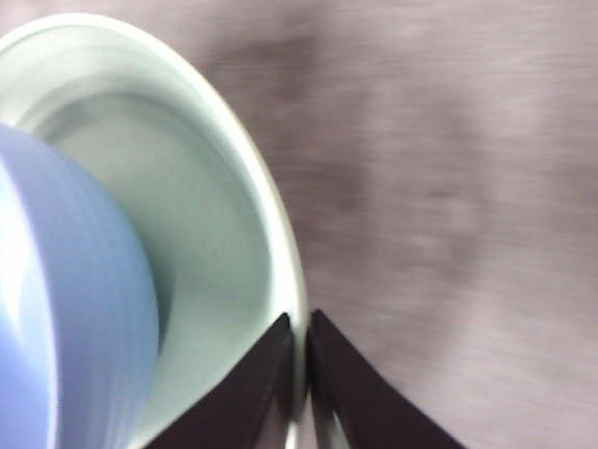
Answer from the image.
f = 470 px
Operator: Estimate how far from the lens the plate seen at x=208, y=227 is. (in cm)
Robot: 16.4
Operator: Depth of the surface at x=137, y=113 from the viewer (cm)?
Robot: 17.0
Operator: Please determine whether the surface at x=427, y=272 is closer to the camera than the surface at x=582, y=305.
Robot: No
Operator: The surface at x=150, y=243 — depth (cm)?
Robot: 17.4
